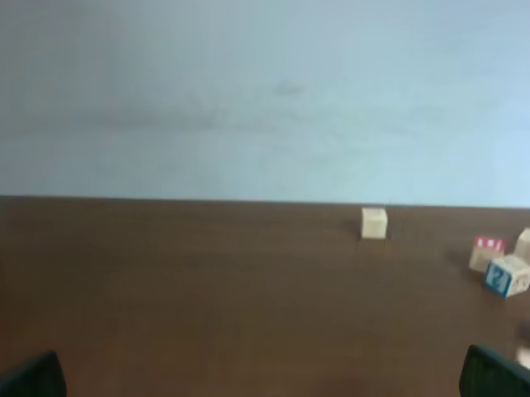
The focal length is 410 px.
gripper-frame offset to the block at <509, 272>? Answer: right 0.249 m, then down 0.152 m, then forward 0.279 m
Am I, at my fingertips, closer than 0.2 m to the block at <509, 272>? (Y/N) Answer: N
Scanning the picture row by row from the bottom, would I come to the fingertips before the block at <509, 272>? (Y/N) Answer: Y
